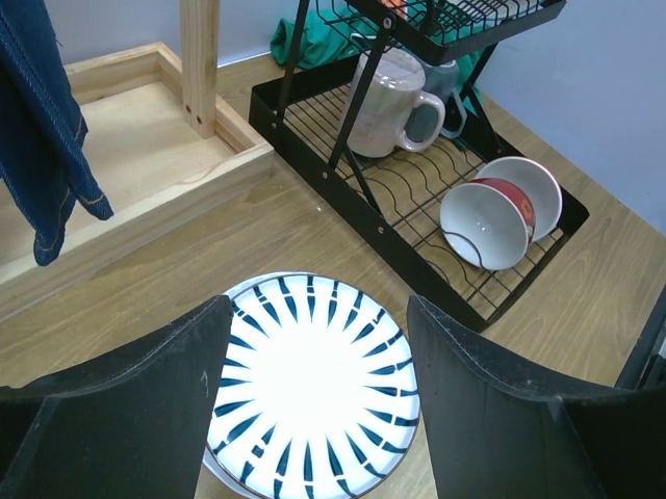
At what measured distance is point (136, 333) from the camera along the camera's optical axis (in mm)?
387

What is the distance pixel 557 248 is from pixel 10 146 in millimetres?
541

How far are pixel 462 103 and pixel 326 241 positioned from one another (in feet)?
1.022

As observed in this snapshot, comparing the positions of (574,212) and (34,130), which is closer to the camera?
(34,130)

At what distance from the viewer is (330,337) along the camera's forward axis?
392 millimetres

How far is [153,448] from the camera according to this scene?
8.8 centimetres

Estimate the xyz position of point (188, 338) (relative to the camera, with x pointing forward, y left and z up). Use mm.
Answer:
(108, 39, -22)

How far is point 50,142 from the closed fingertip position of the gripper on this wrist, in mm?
161

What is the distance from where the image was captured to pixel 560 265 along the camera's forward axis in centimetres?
58.5

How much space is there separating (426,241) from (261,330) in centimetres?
25.0

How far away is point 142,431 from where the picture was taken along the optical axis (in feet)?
0.272

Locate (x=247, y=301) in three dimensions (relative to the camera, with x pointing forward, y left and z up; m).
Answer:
(0.384, 0.083, -0.045)

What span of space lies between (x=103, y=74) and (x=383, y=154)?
0.374 metres

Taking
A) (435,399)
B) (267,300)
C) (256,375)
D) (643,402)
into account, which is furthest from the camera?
(267,300)

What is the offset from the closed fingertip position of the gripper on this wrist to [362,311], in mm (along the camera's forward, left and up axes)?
(260, -33, -38)

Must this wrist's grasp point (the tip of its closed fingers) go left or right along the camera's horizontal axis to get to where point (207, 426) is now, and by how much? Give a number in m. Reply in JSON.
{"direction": "left", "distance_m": 0.033}

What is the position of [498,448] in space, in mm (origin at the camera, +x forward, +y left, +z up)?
(68, -28, -33)

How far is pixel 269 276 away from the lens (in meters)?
0.406

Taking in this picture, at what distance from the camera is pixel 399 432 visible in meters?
0.351

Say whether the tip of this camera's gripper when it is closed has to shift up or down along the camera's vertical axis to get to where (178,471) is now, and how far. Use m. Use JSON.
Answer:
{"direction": "down", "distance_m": 0.036}

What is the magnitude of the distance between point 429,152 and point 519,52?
1.049 ft

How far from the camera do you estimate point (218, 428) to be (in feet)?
1.050

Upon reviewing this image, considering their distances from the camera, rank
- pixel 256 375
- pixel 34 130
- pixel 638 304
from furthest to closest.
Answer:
pixel 638 304, pixel 256 375, pixel 34 130

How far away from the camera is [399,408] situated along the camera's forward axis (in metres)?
0.365

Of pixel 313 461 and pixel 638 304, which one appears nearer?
pixel 313 461

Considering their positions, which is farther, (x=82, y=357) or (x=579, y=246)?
(x=579, y=246)

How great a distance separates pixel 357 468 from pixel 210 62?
1.426ft
